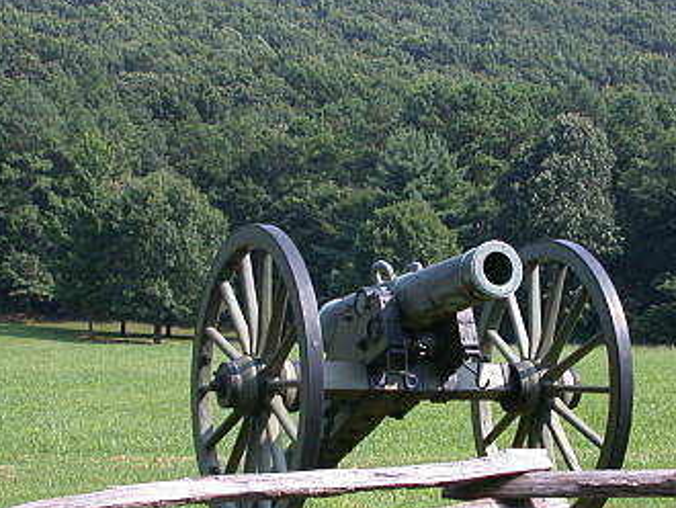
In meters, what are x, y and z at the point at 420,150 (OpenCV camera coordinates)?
(4.26, -5.30, 69.35)

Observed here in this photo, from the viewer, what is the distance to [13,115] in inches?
3137

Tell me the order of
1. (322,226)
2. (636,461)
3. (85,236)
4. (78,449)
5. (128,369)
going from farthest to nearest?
1. (322,226)
2. (85,236)
3. (128,369)
4. (78,449)
5. (636,461)

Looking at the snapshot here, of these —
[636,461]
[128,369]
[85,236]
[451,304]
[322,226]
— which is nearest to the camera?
[451,304]

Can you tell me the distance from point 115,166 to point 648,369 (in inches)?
1972

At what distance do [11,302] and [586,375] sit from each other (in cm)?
4988

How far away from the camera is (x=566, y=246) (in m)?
9.39

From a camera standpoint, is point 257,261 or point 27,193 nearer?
point 257,261

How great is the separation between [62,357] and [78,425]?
1993 centimetres

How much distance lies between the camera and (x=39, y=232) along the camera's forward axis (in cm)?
6994

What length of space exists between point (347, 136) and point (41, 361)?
44.0 meters

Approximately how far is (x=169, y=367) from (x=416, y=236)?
2553 cm

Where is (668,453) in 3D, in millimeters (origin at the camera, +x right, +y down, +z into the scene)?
(3869, 2334, 15523)

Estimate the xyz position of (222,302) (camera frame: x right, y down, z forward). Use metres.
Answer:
(-0.86, 0.36, 10.15)

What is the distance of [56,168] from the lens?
78302 mm

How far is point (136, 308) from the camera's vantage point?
57436 mm

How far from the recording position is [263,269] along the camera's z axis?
908cm

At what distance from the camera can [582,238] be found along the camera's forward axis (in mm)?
60765

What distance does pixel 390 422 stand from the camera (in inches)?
825

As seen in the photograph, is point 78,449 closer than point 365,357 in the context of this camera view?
No

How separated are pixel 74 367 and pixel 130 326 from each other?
33.1 m

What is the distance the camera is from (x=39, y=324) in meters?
67.6

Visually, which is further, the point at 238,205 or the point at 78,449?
the point at 238,205
